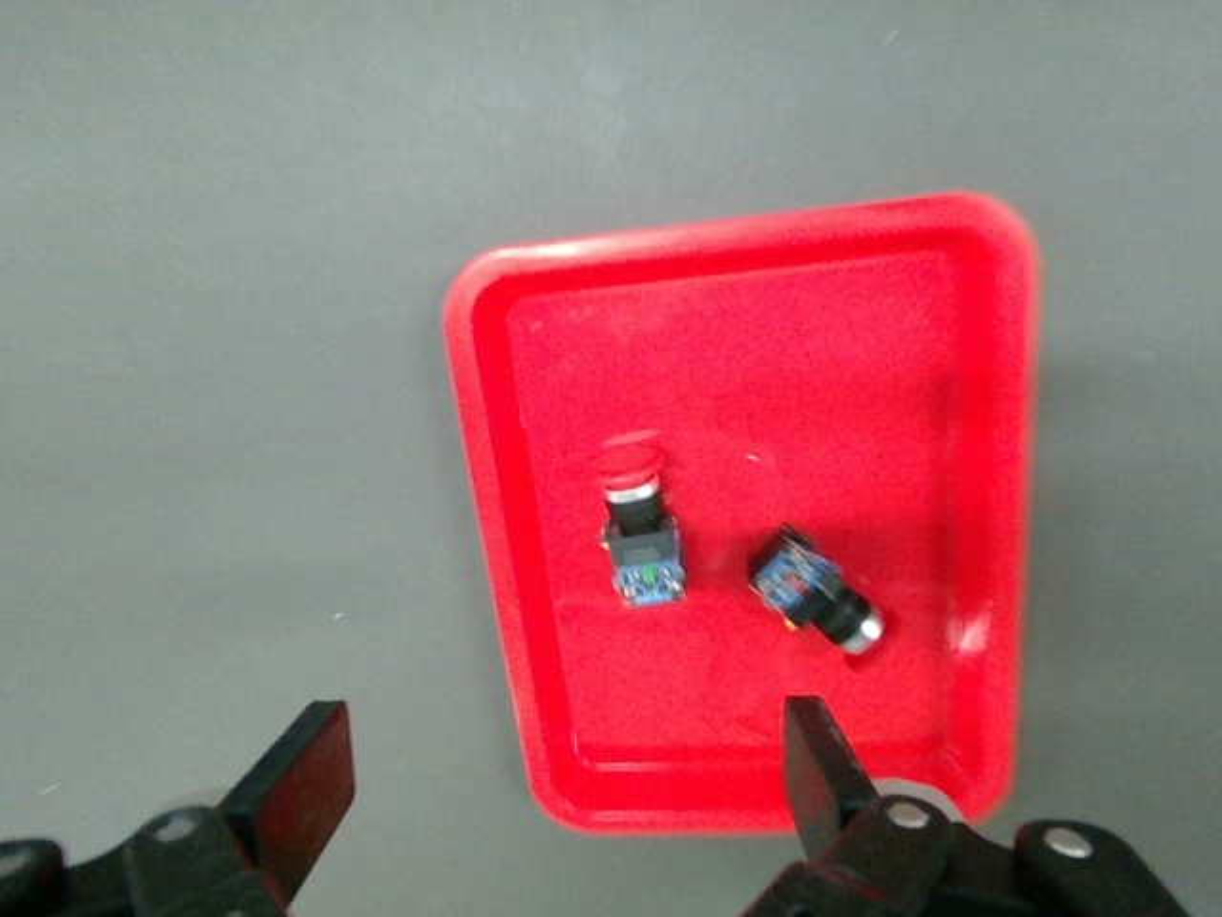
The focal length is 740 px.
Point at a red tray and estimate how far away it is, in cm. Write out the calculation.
Position in the image: (825, 363)
Opposite edges: (484, 534), (1025, 502)
Span in the image = sqrt((1025 - 484)^2 + (534 - 502)^2) = 542 px
Real span ≈ 26.5 cm
Depth = focal length * real span / span in the image = 740 * 26.5 / 542 = 36.2 cm
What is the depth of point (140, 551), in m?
0.443
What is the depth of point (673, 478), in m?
0.389
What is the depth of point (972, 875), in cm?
9.9
